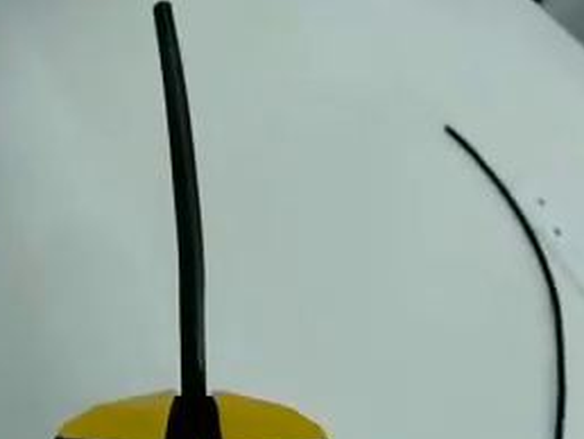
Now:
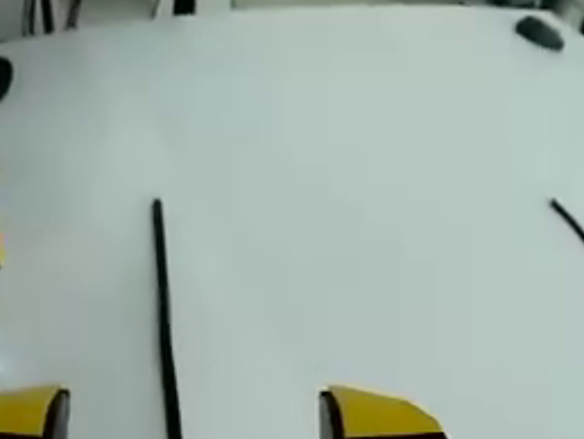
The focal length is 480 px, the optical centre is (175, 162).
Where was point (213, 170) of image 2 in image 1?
[103, 107]
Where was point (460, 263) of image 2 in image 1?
[349, 189]
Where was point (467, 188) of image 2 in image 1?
[360, 118]
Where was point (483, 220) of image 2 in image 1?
[375, 148]
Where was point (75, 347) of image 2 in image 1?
out of view
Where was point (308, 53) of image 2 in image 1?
out of view
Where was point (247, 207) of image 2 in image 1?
[134, 140]
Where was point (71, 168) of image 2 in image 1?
out of view
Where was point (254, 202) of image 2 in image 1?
[141, 135]
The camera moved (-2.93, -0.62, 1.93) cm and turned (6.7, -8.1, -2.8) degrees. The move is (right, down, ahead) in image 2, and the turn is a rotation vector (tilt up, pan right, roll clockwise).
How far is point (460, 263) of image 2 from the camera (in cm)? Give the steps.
Same point in image 1: (349, 189)
Lens distortion: too large to triangulate
Depth ≈ 28.9 cm
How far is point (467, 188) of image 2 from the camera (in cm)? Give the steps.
Same point in image 1: (360, 118)
Lens distortion: too large to triangulate
Depth ≈ 34.5 cm
